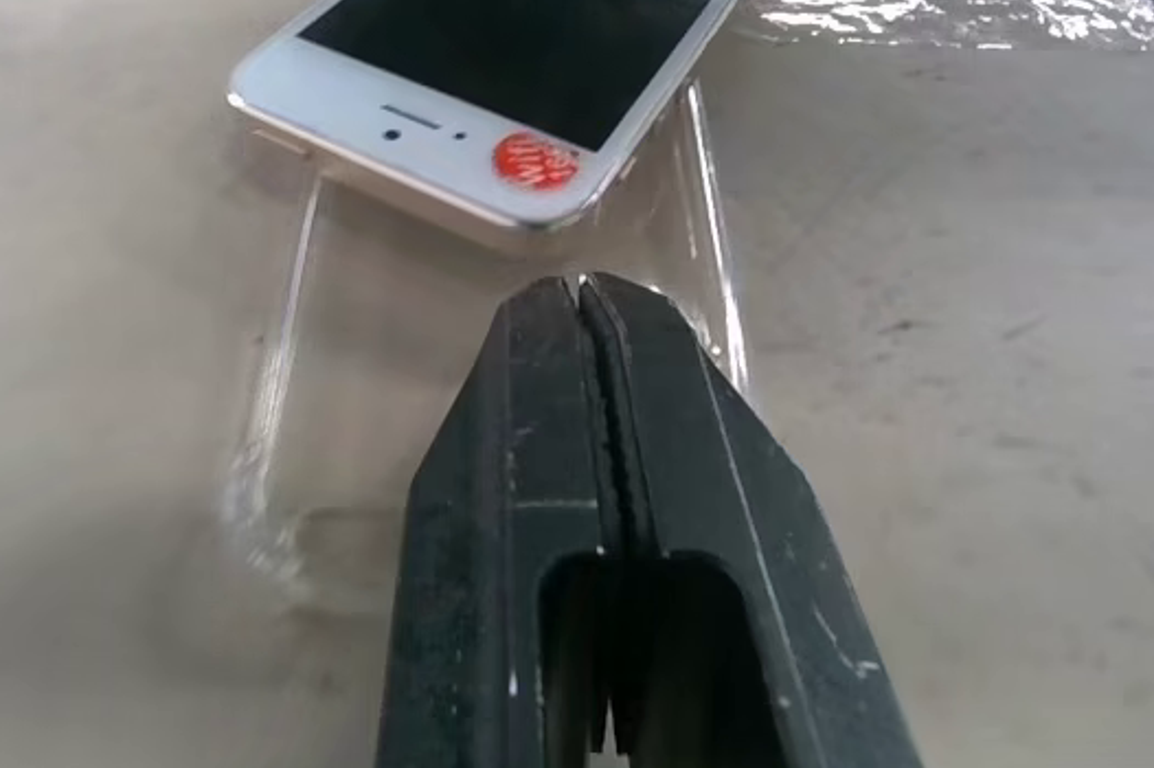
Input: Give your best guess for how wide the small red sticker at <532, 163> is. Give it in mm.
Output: 10 mm or so.
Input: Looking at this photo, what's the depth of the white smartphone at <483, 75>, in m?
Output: Around 0.124 m.
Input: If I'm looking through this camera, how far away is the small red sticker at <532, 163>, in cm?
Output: That's 11.1 cm.
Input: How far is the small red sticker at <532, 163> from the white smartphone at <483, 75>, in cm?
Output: Straight line: 1.9 cm.
